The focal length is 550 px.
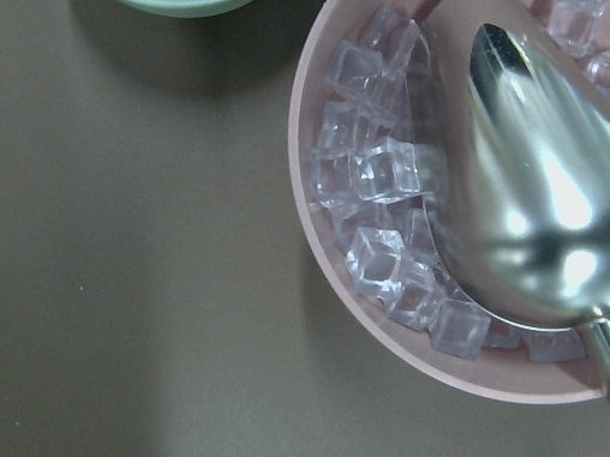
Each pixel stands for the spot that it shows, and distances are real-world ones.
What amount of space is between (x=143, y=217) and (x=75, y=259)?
1.61 inches

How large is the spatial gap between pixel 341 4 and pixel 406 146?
6.8 centimetres

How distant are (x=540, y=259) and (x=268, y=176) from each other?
0.147 m

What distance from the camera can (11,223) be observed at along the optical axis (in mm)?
290

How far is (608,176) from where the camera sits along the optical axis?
0.650 feet

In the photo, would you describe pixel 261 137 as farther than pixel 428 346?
Yes

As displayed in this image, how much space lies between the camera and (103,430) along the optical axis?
0.292 m

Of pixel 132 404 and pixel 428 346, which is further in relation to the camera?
pixel 132 404

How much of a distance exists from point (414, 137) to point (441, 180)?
0.96 inches

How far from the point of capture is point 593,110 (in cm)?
20.8

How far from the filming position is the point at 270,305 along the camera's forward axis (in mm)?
298

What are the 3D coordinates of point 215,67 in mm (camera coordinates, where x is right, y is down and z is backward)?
(-48, -86, -297)

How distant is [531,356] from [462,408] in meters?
0.079

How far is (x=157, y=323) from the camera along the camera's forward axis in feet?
0.965

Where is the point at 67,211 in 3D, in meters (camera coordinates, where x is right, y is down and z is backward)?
(-0.123, -0.009, -0.292)

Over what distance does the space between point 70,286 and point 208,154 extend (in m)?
0.099

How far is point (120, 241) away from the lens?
29.3 cm

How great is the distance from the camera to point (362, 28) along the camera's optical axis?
243 millimetres

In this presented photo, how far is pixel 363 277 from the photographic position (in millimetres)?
223

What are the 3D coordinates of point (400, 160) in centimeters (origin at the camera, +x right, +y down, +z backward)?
(4.2, -3.0, -24.0)

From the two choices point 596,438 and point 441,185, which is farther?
point 596,438
